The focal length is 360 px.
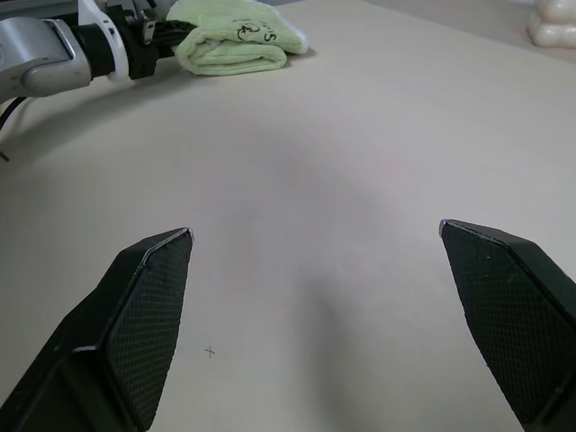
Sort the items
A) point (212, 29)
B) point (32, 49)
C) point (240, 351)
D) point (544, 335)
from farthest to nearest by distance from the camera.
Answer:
point (212, 29) > point (32, 49) > point (240, 351) > point (544, 335)

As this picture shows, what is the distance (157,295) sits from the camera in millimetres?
75

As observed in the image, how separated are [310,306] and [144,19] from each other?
328 mm

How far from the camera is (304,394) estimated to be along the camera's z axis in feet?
0.493

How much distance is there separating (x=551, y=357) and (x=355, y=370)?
0.104m

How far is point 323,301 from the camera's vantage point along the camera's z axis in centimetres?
18.1

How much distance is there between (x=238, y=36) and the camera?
403mm

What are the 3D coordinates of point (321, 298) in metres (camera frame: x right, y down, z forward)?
(0.020, 0.042, 0.183)

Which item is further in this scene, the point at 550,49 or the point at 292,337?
the point at 550,49

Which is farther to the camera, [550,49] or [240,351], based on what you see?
[550,49]

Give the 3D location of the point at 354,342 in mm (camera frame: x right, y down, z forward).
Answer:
(32, 58, 163)

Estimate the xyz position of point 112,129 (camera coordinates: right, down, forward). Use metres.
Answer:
(-0.166, -0.085, 0.346)

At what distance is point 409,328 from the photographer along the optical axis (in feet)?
0.531

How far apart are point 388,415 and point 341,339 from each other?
0.123 feet

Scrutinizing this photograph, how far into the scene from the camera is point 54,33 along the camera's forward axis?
31.9 cm

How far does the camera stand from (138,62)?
36.4 cm

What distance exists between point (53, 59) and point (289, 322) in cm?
31.1

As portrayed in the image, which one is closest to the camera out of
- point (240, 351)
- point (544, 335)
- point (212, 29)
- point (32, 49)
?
point (544, 335)

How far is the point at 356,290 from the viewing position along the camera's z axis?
183 millimetres

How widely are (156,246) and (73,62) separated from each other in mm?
329

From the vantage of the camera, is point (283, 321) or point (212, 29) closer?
point (283, 321)

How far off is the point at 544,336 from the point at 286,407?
113mm

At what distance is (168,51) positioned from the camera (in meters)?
0.392
